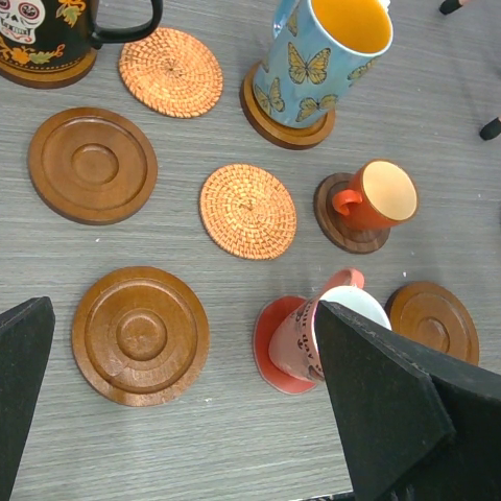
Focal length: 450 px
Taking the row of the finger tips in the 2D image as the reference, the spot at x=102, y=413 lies below it.
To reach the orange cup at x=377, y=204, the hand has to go right.
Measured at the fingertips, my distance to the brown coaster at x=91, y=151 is 0.277 metres.
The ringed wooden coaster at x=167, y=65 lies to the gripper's left.
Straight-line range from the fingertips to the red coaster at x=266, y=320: 0.259 metres.
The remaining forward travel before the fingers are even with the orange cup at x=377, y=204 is 0.208 metres.
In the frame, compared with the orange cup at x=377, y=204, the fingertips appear lower.
